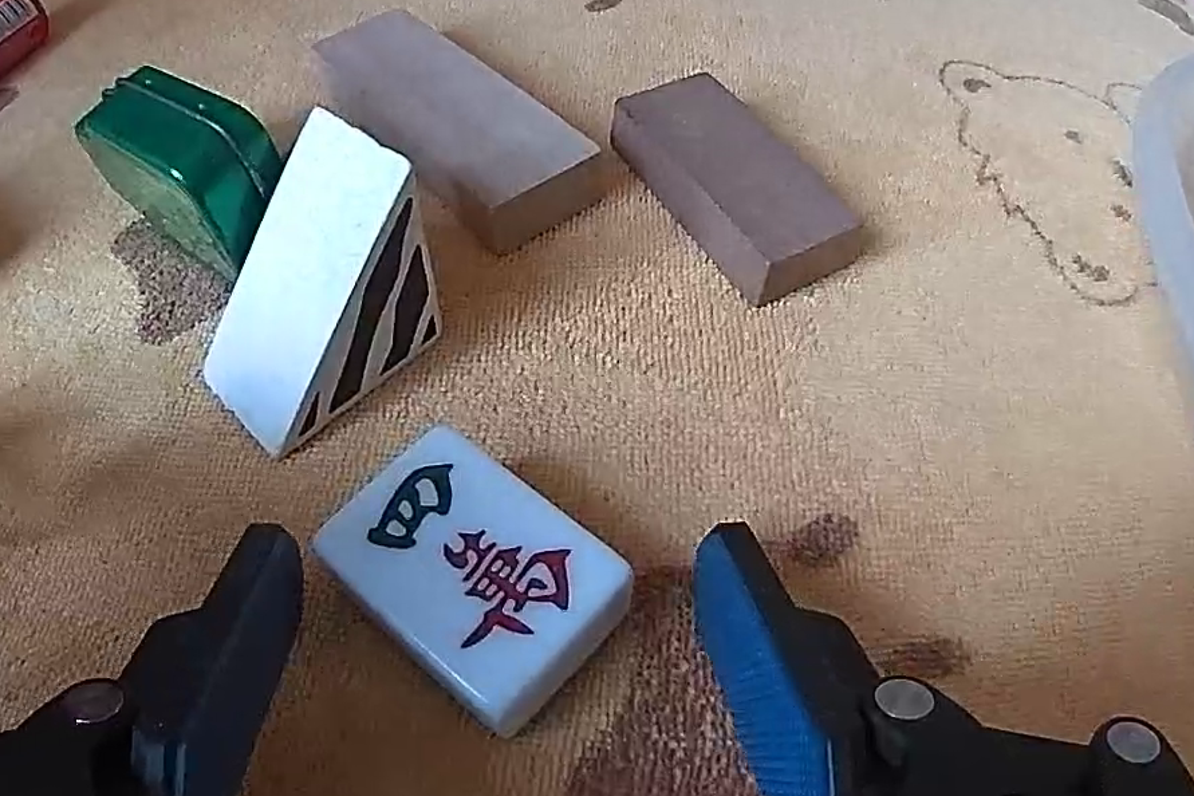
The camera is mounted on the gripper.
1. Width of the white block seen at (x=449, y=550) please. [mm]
29 mm
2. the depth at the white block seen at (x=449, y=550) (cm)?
11.4 cm
